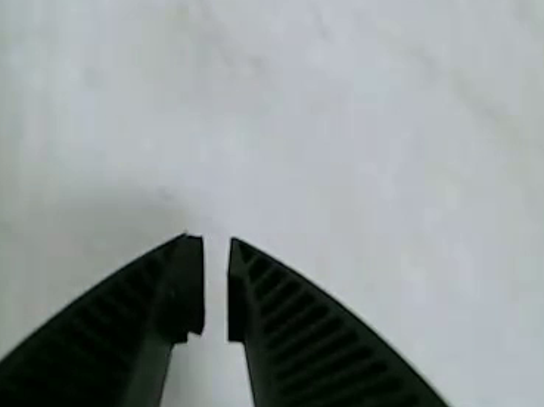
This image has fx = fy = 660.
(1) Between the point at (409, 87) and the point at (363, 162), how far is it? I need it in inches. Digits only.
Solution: 0.8
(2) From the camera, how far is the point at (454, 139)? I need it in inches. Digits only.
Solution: 6.0
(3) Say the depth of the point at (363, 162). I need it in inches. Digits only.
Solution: 6.0
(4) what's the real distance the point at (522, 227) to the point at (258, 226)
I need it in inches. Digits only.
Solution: 2.3
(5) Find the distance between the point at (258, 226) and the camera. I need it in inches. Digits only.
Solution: 6.2
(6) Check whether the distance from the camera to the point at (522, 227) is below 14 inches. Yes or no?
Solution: yes
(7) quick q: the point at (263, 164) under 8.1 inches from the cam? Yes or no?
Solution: yes
